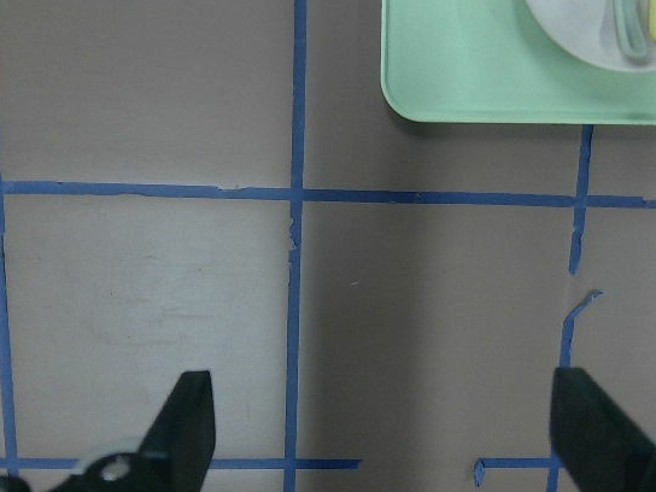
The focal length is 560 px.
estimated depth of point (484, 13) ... 43.6 cm
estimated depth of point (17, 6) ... 42.8 cm
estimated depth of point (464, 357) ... 48.1 cm
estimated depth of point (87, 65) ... 43.6 cm
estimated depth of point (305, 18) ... 43.5 cm
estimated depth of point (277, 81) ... 44.2 cm
